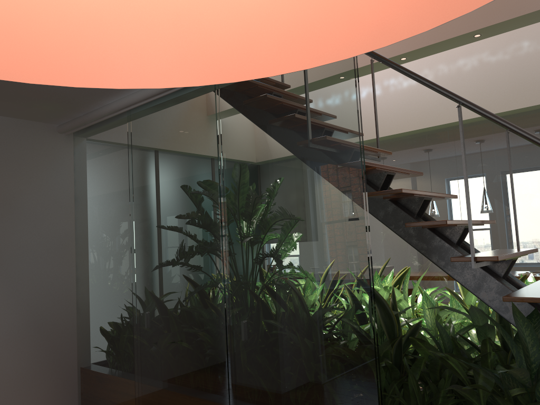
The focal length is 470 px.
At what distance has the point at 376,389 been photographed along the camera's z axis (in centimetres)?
201

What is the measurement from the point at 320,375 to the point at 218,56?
214cm

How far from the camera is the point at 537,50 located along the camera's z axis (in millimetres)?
3725

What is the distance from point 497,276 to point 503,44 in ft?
8.23

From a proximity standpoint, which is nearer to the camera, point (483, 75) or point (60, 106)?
point (60, 106)

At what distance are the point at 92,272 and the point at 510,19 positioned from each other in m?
3.53

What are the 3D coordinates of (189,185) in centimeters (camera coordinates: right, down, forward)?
(-49, -10, 286)

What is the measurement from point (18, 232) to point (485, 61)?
4.02 m

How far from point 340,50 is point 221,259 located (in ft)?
8.02

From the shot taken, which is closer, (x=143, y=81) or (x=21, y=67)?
(x=21, y=67)

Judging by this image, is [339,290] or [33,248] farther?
[33,248]

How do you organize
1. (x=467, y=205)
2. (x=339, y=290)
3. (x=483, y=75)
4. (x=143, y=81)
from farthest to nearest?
(x=483, y=75)
(x=339, y=290)
(x=467, y=205)
(x=143, y=81)

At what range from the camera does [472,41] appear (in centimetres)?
350

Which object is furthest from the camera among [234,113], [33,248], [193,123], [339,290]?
[33,248]

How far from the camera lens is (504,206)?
3.98 metres

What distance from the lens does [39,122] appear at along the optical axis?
3.71 m

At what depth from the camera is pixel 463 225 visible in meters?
2.30

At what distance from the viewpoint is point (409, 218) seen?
2.46 m

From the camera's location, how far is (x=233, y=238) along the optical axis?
260 centimetres

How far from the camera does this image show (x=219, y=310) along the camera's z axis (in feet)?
8.71

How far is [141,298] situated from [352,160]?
5.94ft

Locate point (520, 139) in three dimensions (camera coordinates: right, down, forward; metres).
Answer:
(2.10, -0.53, 3.92)

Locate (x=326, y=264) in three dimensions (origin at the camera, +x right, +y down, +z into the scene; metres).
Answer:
(0.26, 0.29, 2.20)
